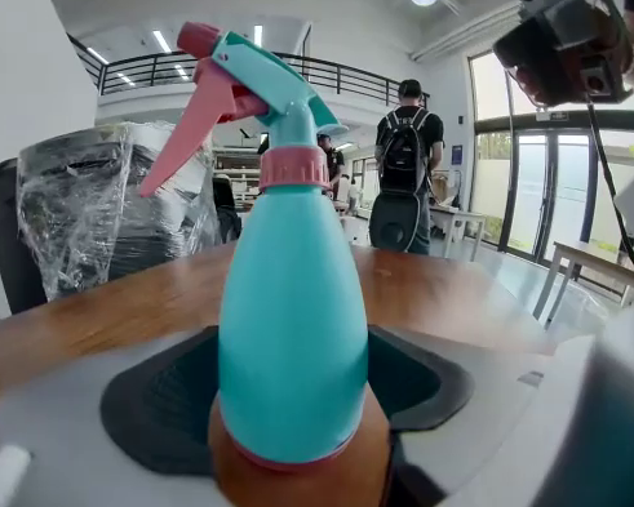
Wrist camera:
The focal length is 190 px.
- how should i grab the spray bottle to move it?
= around the body, upright, without squeezing the trigger
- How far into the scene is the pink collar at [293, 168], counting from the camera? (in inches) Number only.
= 2.6
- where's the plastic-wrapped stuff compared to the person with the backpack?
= it's to the left of the person with the backpack.
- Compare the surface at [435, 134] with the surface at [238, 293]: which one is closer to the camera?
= surface at [238, 293]
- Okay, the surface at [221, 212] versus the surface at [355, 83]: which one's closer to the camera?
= surface at [221, 212]
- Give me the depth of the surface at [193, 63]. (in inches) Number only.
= 86.7
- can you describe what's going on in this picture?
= a teal spray bottle with a pink trigger and collar stands up close on a brown surface. behind it is a bright, high-ceilinged room with a railed upper level, something bulky wrapped in clear plastic on the left, and a person in a dark cap and backpack facing away. there are glass doors and some tables on the right.
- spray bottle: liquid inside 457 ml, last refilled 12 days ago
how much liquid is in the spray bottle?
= 457 ml
